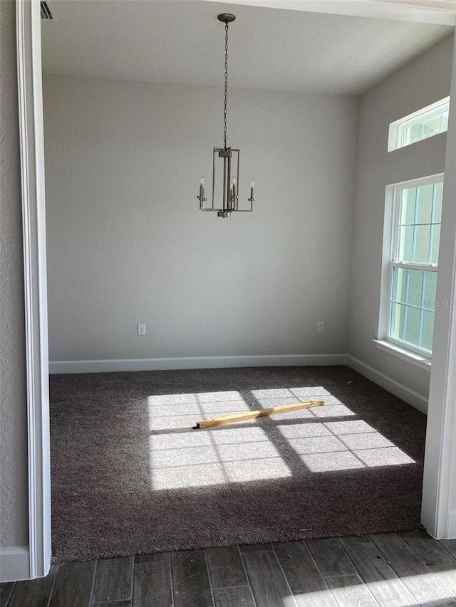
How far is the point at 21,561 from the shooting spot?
207 cm

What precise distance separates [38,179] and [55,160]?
3203 mm

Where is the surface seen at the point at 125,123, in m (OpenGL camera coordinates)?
(-0.99, 1.74, -4.91)

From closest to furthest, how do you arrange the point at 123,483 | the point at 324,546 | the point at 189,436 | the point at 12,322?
the point at 12,322 → the point at 324,546 → the point at 123,483 → the point at 189,436

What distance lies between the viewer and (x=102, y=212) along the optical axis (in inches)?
196

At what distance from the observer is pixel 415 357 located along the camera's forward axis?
4172 mm

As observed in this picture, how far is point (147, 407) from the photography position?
415 centimetres

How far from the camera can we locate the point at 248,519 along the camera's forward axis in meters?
2.53

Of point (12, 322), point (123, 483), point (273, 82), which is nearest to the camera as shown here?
point (12, 322)

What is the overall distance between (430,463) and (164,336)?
10.7ft

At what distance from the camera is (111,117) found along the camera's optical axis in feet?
16.0

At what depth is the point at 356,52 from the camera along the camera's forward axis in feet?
13.0

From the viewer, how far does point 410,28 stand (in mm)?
3510

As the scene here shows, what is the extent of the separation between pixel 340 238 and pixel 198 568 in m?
3.97

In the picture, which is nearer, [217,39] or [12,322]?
[12,322]

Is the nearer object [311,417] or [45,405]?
[45,405]

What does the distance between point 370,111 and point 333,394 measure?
2.79m

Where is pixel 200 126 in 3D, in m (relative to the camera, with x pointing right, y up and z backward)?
(-0.27, 1.76, -5.03)

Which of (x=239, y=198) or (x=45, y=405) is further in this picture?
(x=239, y=198)

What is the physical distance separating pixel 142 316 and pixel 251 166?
6.19ft

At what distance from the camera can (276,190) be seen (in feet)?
17.2

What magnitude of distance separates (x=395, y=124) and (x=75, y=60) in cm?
284

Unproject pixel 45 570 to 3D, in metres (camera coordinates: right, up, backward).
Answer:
(-0.75, -1.10, -2.09)
